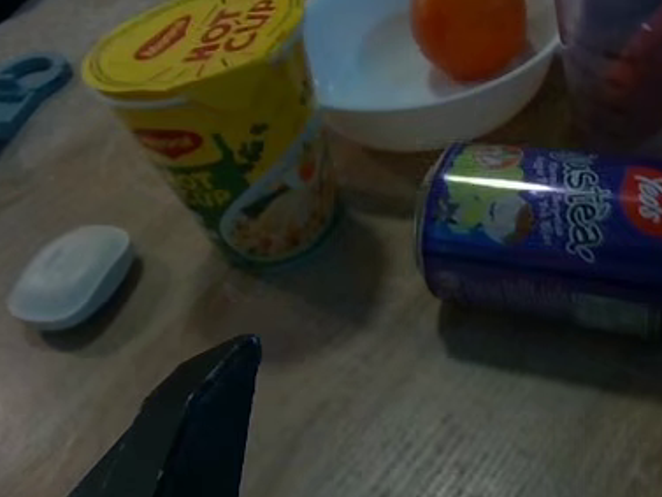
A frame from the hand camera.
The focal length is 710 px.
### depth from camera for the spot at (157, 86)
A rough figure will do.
Maybe 27 centimetres.

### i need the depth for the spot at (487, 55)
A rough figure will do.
Roughly 39 centimetres from the viewpoint.

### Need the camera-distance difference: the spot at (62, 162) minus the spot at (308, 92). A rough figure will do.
It's 17 centimetres deeper.

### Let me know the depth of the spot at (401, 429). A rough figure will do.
Maybe 26 centimetres.

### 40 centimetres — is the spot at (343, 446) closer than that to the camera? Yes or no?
yes

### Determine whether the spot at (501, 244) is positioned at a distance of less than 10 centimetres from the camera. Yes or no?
no

